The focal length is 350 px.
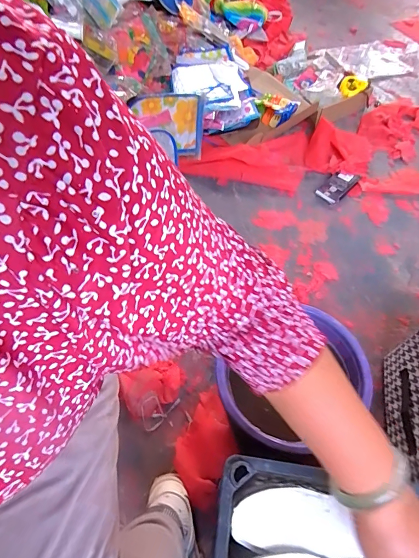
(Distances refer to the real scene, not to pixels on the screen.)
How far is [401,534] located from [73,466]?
29.3cm

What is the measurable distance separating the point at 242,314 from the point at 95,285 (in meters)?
0.148

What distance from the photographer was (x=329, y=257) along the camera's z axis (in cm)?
100.2

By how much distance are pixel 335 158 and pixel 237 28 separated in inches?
44.37

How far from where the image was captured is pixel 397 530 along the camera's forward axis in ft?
1.023

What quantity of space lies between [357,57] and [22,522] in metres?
1.961

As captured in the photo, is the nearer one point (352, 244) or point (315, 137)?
point (352, 244)

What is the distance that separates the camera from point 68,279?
0.166 meters

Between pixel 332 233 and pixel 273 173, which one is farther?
pixel 273 173

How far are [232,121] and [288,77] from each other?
0.404m

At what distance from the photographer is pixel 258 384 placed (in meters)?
0.339

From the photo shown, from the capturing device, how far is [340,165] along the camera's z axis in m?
1.173

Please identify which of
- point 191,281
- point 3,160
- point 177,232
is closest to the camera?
point 3,160

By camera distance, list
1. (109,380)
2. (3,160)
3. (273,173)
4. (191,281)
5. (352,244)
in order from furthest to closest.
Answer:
(273,173) > (352,244) > (109,380) > (191,281) > (3,160)

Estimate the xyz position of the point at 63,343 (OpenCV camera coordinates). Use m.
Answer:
(-0.089, 0.039, 0.216)

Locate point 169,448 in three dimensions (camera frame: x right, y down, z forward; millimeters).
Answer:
(-78, 331, 694)

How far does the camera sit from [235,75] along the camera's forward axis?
1370 mm

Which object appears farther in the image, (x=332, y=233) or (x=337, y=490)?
(x=332, y=233)

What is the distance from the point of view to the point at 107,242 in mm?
165

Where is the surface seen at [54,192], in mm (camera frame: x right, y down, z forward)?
(-63, -35, 143)

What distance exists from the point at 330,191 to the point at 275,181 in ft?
0.582

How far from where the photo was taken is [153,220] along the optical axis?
19.0cm

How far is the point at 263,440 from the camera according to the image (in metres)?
0.616
